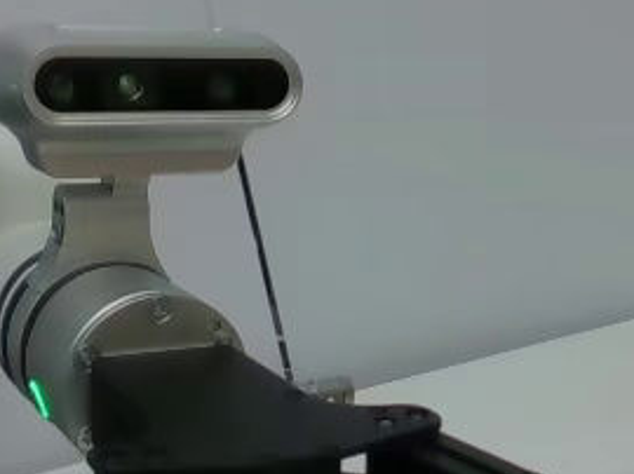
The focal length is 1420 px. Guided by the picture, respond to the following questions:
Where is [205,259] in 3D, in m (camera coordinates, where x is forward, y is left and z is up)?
(0.863, 0.068, -0.014)

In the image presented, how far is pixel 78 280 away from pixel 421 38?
45.0 centimetres

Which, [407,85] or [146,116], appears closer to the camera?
[146,116]

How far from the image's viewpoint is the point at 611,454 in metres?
0.68

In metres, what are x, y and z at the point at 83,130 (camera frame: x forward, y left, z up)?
(0.417, 0.068, 0.031)

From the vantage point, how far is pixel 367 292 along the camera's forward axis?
879 millimetres

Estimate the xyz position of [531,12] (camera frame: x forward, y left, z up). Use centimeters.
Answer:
(86.3, -13.1, 13.7)

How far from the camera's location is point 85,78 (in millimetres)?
419

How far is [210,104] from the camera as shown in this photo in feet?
1.42

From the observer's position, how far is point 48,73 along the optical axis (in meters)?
0.41

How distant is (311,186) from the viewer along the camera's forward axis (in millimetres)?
865

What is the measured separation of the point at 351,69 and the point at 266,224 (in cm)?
10.7

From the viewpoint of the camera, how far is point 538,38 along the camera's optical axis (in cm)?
86.7

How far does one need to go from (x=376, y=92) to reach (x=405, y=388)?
0.590ft

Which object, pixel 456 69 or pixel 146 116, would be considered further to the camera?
pixel 456 69

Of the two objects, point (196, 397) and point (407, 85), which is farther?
point (407, 85)

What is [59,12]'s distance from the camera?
2.714 ft

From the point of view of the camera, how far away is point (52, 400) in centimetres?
43.4

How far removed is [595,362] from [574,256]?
0.311 feet

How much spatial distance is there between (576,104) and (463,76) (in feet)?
0.24

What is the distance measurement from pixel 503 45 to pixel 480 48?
0.01 meters
